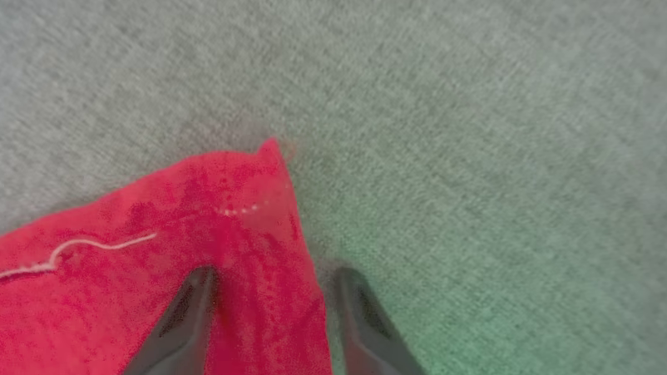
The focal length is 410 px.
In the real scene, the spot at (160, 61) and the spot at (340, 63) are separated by 4.1 cm, point to point.
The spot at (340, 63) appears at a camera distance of 9.6 cm.
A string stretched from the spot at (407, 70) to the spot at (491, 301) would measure 5.7 cm.
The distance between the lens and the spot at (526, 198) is 10.1 cm.
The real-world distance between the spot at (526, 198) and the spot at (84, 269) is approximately 10.5 cm.
